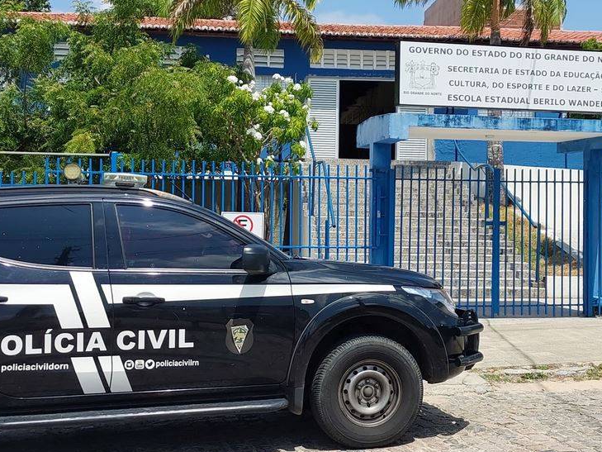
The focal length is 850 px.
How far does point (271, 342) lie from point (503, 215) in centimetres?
1148

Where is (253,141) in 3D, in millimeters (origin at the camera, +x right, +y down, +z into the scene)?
(-773, -1361, 13701)

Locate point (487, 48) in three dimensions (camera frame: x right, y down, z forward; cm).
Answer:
(243, -231, 1102)

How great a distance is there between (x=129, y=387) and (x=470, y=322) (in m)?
2.53

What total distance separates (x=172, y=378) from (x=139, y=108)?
6974 millimetres

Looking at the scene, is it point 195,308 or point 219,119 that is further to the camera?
point 219,119

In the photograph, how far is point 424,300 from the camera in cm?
613

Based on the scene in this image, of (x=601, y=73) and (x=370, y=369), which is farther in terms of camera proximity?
(x=601, y=73)

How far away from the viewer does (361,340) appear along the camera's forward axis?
597 centimetres

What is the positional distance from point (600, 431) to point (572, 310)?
19.6ft

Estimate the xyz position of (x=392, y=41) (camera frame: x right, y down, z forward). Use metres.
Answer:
(2.37, -4.77, 21.91)

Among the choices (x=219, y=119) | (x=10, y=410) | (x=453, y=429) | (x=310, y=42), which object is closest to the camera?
(x=10, y=410)

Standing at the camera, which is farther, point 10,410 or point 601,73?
point 601,73

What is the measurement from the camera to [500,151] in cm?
1762

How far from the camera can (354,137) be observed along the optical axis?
2739 cm

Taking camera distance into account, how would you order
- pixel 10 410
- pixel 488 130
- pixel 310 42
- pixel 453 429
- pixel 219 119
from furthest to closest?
1. pixel 310 42
2. pixel 219 119
3. pixel 488 130
4. pixel 453 429
5. pixel 10 410

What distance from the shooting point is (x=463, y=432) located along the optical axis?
6.57 m

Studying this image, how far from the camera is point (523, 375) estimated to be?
28.5ft

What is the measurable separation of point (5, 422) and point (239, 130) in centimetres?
888

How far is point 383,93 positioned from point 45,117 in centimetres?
1328

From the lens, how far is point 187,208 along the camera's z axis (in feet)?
19.3

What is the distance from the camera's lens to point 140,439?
6523 mm

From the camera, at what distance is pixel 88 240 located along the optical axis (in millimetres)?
5622
